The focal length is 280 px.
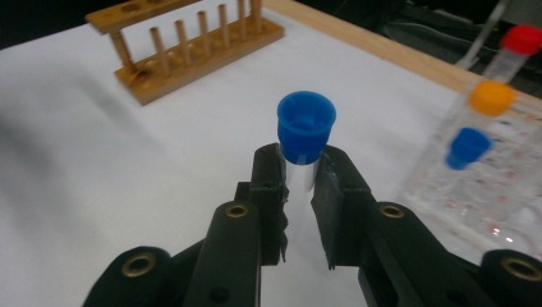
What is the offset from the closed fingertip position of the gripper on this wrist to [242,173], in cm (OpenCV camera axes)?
(-3.6, 1.3, 15.6)

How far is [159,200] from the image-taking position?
0.25 meters

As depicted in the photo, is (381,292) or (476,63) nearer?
(381,292)

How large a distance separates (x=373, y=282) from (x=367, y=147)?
0.24 m

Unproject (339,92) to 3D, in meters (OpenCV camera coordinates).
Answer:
(0.086, -0.076, 0.348)

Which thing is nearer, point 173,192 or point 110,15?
point 173,192

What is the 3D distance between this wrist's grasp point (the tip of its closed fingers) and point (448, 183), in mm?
128

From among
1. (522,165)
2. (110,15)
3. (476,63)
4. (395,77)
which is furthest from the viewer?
(476,63)

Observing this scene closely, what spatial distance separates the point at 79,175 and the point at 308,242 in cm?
22.2

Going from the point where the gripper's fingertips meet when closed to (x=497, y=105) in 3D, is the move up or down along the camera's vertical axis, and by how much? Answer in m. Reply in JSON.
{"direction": "up", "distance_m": 0.033}

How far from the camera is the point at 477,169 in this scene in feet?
0.62

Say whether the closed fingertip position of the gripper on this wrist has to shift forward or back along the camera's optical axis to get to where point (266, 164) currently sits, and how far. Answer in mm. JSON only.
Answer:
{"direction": "back", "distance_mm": 28}

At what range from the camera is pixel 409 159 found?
28.1 cm

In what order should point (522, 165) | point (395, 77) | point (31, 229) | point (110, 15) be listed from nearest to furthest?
point (522, 165) < point (31, 229) < point (110, 15) < point (395, 77)

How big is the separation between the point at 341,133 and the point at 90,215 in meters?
0.25

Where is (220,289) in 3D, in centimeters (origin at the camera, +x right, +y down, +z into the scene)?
(-0.9, 2.4, 4.8)

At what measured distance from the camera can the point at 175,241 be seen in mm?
225

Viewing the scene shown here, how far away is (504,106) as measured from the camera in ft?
0.51

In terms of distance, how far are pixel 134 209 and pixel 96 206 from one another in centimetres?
3.4

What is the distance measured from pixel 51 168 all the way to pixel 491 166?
0.37m

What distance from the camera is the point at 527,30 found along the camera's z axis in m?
0.19

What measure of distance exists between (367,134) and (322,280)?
0.16m

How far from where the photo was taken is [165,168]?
0.27 meters

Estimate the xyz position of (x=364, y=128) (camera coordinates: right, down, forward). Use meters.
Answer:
(0.105, -0.027, 0.308)

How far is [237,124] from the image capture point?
310 mm

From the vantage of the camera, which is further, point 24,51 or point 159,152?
point 24,51

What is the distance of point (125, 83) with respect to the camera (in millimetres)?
330
